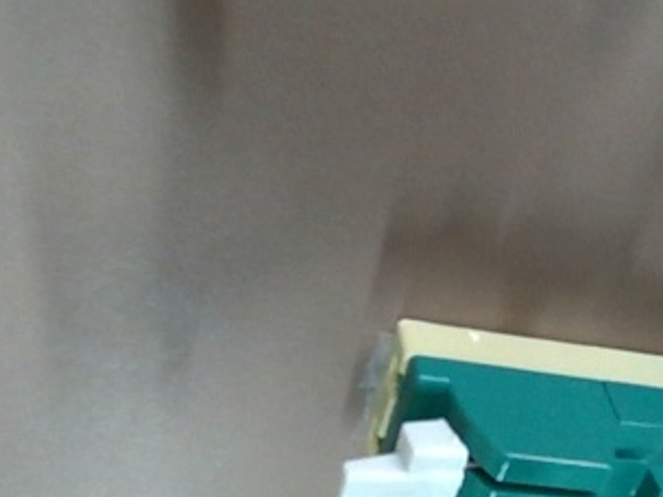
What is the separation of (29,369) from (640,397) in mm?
160

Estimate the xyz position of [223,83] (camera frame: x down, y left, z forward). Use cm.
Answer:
(-3.6, 2.3, 18.7)

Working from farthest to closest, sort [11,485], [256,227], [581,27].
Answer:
1. [11,485]
2. [256,227]
3. [581,27]

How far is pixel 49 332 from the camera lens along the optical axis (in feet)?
0.719

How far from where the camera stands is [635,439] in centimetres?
20.6

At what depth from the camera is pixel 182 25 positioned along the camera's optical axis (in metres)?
0.180

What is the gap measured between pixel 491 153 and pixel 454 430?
6.6 centimetres

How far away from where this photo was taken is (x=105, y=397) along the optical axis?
0.759ft

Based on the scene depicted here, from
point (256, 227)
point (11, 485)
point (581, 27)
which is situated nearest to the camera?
point (581, 27)

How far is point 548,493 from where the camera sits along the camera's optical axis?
0.634 feet

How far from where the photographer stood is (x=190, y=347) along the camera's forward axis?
224 millimetres

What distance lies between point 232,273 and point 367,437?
0.064 metres

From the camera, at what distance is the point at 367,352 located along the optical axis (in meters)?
0.227

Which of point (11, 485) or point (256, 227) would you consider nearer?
point (256, 227)

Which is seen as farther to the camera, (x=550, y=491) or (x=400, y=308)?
(x=400, y=308)

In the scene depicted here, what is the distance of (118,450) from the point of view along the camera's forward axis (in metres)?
0.242

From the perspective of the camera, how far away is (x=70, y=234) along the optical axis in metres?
0.205

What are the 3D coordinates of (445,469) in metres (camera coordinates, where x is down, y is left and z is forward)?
(0.050, -0.026, 0.188)

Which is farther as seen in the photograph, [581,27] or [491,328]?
[491,328]

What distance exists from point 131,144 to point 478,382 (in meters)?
0.100

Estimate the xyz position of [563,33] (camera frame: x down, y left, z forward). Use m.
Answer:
(-0.047, -0.051, 0.185)

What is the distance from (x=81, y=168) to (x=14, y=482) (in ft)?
0.349

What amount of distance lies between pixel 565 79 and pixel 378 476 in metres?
0.099
